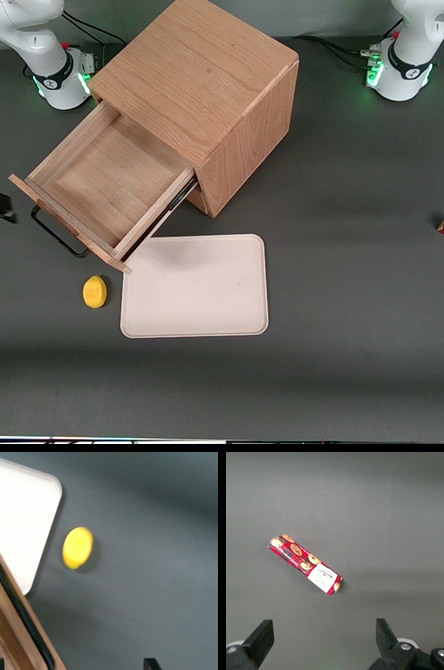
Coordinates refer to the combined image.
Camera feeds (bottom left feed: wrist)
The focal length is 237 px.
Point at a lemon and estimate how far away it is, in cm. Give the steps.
Position in the image: (77, 547)
Edges: (67, 567), (86, 529)
Span in pixels = sqrt((86 - 67)^2 + (567 - 529)^2) = 42 px
True span ≈ 8.5 cm
Distance = focal length * true span / span in pixels = 237 * 8.5 / 42 = 48.0 cm
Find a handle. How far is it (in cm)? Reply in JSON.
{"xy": [23, 610], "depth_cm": 18.7}
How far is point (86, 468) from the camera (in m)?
0.48
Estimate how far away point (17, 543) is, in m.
0.52
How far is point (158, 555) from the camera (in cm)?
48.1
